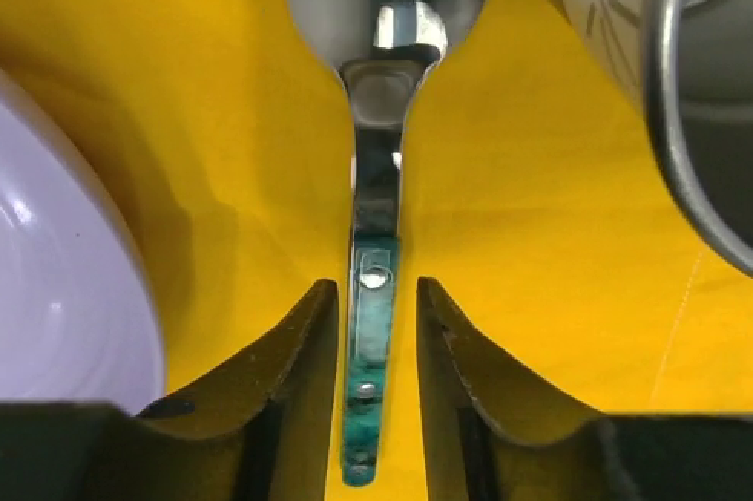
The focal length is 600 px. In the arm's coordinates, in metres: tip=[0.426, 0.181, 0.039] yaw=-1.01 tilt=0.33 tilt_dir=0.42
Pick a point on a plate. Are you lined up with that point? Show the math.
Plate: at (28, 301)
Going straight down, the gripper lands at: (375, 277)
Offset right in the image: about -0.094 m
Offset up in the image: about -0.012 m
Image right, in the arm's axes = (cos(yaw), sin(yaw)) = (cos(-1.01), sin(-1.01)) = (0.532, -0.847)
Image up, in the arm's axes = (-sin(yaw), cos(yaw)) = (0.847, 0.532)
Move = offset right * image right + offset up * image up = -0.094 * (0.532, -0.847) + (-0.012) * (0.847, 0.532) = (-0.060, 0.073) m
New position = tip + move = (0.426, 0.181) + (-0.060, 0.073) = (0.366, 0.254) m
Distance to move = sqrt((-0.060)^2 + 0.073^2) = 0.094 m
Lined up (within 0.02 m)? 0.094 >= 0.02, so no
